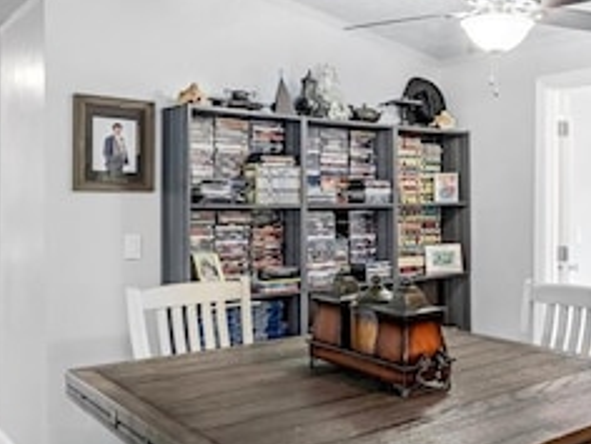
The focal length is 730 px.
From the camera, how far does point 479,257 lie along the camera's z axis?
4379 millimetres

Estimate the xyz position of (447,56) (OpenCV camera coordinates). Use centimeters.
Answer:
(97, -104, 445)

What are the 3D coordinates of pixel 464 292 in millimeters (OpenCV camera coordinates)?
(1069, 436, 4420)

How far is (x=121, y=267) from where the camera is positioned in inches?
141

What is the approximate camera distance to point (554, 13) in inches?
97.4

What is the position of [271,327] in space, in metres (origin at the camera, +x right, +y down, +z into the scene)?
(-0.09, 0.54, 3.83)

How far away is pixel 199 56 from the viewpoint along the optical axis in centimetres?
376

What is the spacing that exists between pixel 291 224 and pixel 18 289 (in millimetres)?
1333

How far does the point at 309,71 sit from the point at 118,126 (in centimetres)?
108

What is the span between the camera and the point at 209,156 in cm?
367

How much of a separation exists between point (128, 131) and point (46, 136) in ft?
1.18

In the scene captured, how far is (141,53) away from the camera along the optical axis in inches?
143

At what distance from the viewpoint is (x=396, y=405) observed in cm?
168

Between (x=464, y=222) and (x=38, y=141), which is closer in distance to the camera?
(x=38, y=141)

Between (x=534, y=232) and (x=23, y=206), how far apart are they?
2.64m

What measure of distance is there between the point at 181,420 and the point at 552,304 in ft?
4.96

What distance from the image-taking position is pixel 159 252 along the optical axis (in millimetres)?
3689

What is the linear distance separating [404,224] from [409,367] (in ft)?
8.64

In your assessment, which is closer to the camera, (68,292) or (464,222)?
(68,292)

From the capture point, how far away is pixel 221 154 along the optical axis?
12.2 ft
